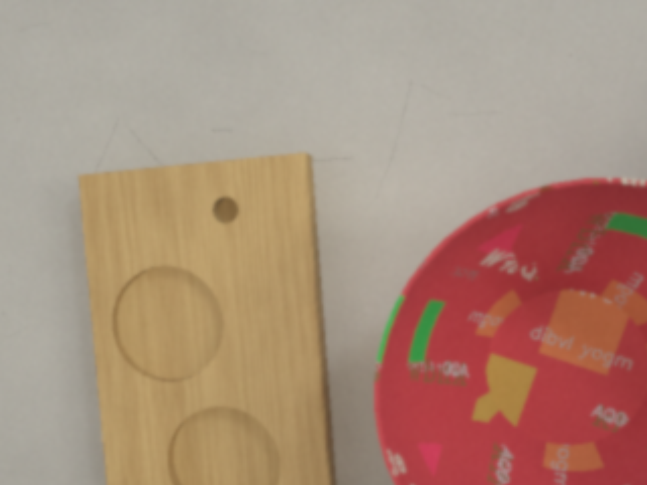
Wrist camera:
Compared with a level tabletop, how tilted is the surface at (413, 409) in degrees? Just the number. 60
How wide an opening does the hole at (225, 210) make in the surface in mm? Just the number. 7
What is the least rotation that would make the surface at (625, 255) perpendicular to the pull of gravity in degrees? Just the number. 54
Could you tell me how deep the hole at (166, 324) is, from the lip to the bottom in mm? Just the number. 4
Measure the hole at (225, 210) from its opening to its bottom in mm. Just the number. 5
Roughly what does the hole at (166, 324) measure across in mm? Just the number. 29
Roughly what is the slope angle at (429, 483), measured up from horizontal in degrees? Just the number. 63
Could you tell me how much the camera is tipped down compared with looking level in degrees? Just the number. 82
